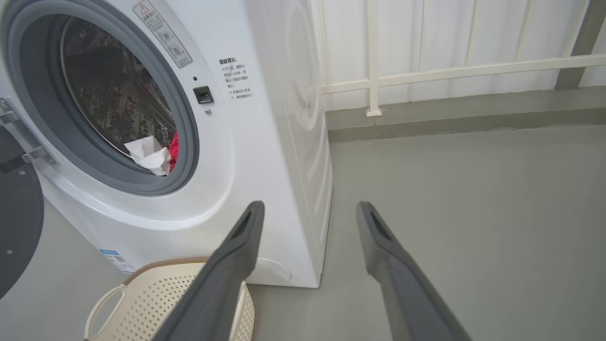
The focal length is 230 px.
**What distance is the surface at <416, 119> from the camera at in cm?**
105.8 cm

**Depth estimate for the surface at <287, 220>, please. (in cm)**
40.7 cm

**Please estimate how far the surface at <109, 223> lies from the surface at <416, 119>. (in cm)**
117.1 cm

